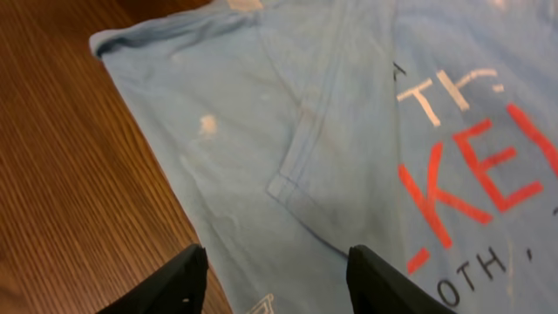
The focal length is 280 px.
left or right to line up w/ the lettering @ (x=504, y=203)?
right
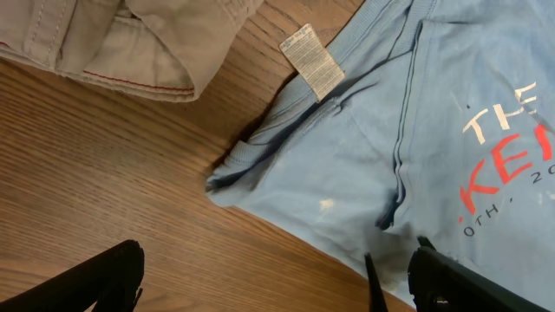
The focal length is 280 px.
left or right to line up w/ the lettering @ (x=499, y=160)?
right
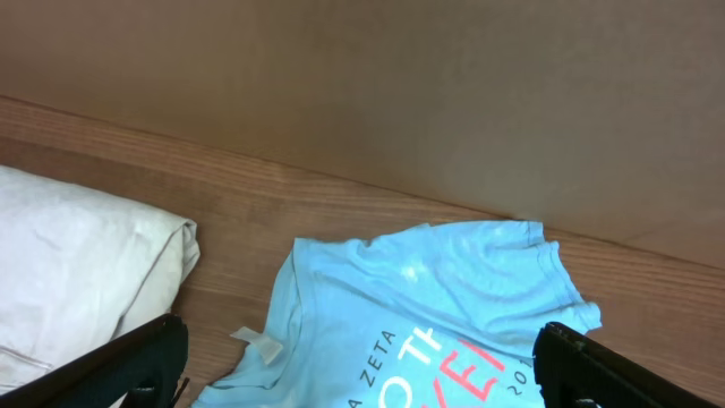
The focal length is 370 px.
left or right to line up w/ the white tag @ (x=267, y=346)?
left
